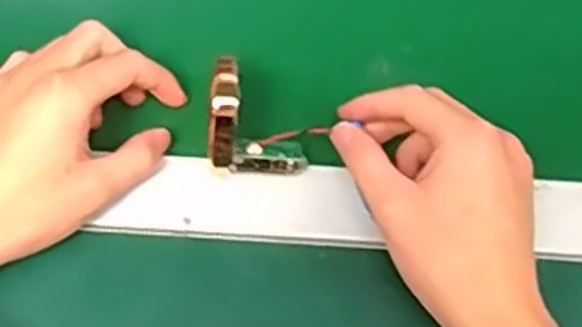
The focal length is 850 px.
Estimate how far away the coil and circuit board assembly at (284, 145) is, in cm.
41.6
